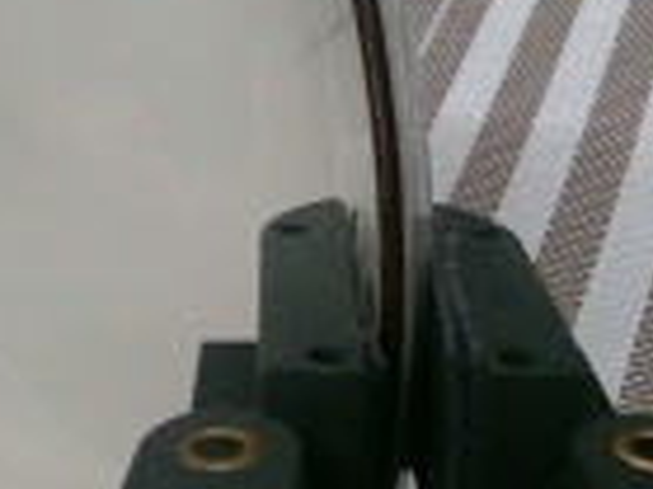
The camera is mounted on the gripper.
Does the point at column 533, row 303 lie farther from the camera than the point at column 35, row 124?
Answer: no
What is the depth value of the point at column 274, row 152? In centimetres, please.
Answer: Around 12.7 cm.
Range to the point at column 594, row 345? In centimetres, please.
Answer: 18.5 cm.
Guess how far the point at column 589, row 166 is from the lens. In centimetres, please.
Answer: 21.6 cm.
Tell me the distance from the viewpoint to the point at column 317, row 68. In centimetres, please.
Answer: Approximately 11.7 cm.
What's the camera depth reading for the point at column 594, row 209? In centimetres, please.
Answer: Looks like 20.7 cm.
